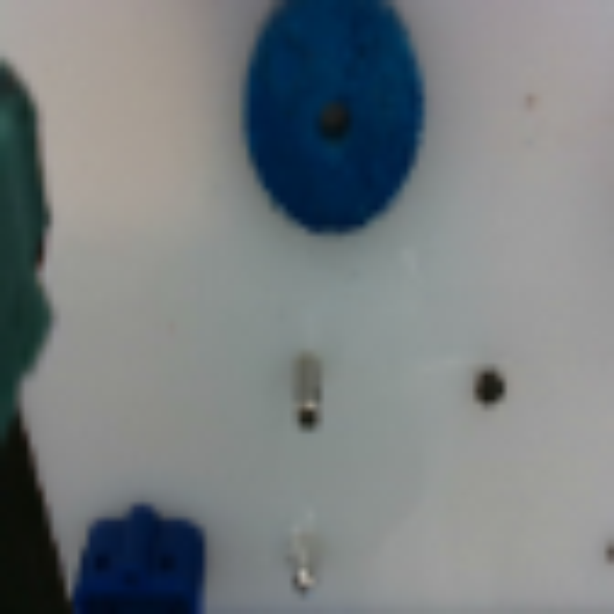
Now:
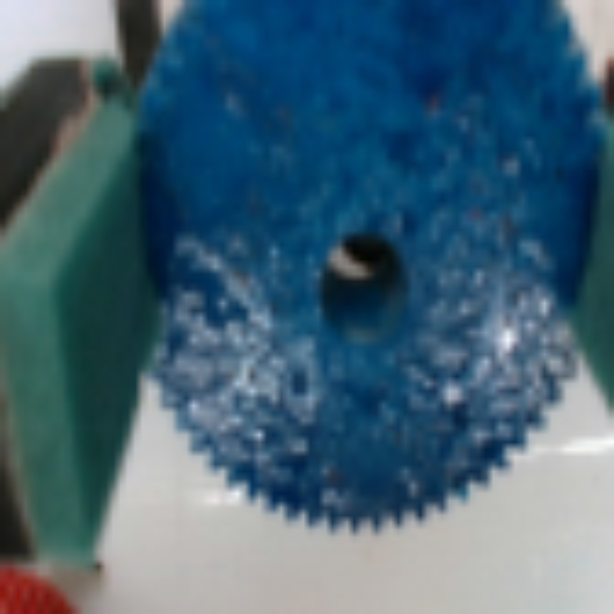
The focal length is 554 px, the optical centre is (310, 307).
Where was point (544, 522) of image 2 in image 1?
out of view
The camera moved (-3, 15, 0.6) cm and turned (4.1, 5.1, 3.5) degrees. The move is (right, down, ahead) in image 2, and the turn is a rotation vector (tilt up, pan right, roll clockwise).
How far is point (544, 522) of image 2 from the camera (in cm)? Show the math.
Same point in image 1: out of view, so can't triangulate
Depth ≈ 35.6 cm
